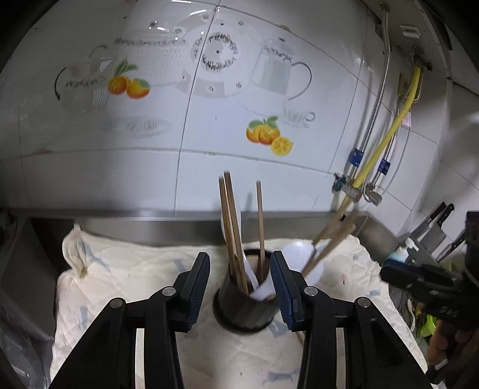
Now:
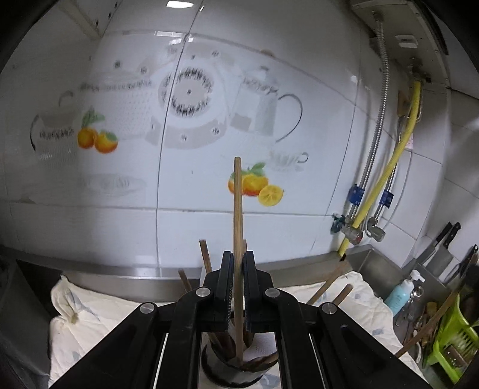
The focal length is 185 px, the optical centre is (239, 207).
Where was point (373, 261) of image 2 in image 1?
[370, 227]
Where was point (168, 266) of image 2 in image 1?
[184, 210]
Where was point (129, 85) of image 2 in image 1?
[164, 41]
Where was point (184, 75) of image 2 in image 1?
[214, 38]
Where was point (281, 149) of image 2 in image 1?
[292, 107]
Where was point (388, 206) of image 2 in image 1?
[385, 174]
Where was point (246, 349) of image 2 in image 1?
[259, 286]
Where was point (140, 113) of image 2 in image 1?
[173, 65]
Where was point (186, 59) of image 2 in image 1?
[216, 25]
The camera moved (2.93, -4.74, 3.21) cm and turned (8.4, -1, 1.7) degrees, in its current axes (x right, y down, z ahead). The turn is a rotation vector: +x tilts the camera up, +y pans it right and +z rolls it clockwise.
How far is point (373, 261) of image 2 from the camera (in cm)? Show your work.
Match in image 1: (370, 227)
Lens distortion: too large to triangulate
Estimated depth ≈ 49.3 cm
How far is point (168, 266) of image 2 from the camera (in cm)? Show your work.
Match in image 1: (184, 210)
Lens distortion: too large to triangulate
Estimated depth ≈ 28.9 cm
